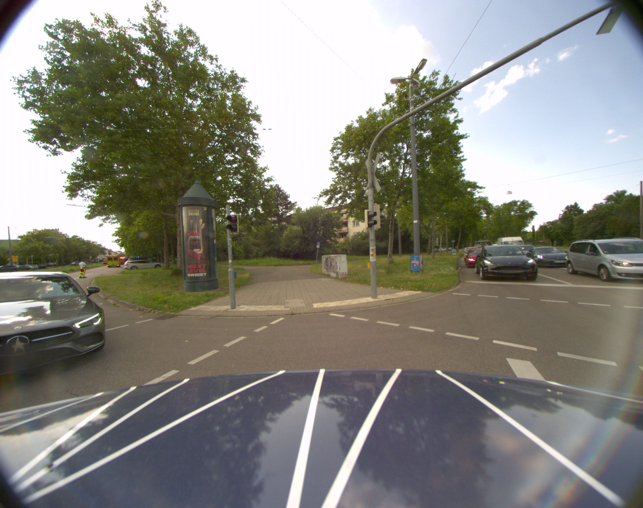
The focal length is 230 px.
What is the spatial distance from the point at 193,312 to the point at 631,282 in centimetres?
1488

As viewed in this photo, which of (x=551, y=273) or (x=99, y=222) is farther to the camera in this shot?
(x=99, y=222)

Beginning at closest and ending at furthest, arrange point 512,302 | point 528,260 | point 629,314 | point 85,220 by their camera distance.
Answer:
point 629,314 → point 512,302 → point 528,260 → point 85,220

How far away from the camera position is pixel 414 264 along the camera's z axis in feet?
41.0

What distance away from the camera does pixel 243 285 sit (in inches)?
526

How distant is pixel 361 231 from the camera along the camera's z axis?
185 feet

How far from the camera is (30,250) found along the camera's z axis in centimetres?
6313

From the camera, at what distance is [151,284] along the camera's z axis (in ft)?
44.7

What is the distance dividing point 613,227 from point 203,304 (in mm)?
66932

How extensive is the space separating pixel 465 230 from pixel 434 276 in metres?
60.7

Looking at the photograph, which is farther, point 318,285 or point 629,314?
point 318,285

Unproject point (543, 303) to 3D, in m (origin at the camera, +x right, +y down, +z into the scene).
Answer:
(6.24, 1.32, 6.39)

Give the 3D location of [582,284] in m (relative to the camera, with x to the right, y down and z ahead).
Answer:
(10.29, 1.09, 8.95)

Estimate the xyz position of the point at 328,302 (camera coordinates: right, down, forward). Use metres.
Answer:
(0.21, 1.61, 7.92)

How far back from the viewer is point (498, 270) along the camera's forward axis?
9683mm

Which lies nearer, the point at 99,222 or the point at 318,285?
the point at 318,285

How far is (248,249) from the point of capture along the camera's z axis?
40.2m

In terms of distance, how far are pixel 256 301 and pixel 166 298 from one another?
3862 millimetres

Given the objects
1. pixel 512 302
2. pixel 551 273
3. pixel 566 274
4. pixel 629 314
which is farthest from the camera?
pixel 551 273

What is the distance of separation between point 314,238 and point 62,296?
1114 inches

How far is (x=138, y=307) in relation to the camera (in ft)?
25.3

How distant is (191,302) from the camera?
819 centimetres

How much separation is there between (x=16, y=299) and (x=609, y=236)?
76361 mm
